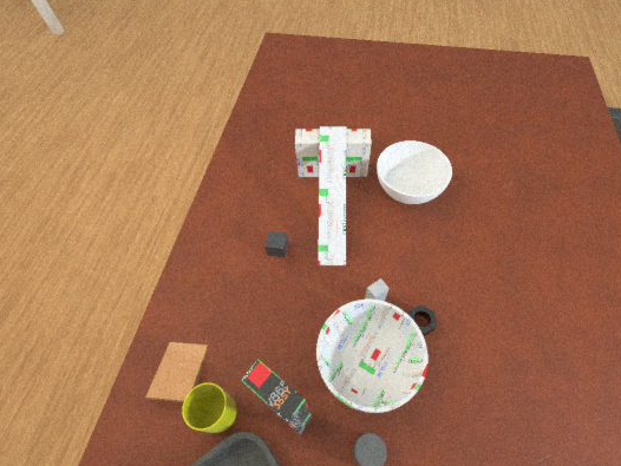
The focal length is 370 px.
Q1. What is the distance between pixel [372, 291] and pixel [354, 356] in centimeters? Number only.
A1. 9.6

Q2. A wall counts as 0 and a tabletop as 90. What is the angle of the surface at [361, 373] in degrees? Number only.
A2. 90

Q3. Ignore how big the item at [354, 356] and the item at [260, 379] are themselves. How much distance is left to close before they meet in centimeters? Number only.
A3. 3.4

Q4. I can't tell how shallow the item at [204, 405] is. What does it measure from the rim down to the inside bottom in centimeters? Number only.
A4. 6.5

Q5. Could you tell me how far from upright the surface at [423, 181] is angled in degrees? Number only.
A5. 89

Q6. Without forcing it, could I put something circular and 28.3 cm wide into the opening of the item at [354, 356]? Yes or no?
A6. no

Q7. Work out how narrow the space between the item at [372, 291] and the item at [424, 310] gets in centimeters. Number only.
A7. 3.8

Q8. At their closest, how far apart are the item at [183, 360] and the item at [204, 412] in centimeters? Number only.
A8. 1.4

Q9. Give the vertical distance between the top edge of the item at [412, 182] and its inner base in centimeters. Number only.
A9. 4.7

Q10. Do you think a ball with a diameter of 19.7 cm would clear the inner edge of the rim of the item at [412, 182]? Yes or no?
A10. no

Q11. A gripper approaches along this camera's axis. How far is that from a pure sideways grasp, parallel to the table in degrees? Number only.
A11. 58

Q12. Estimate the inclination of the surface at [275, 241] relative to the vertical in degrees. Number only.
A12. 88

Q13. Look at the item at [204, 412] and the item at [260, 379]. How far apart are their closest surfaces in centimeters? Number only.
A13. 3.7

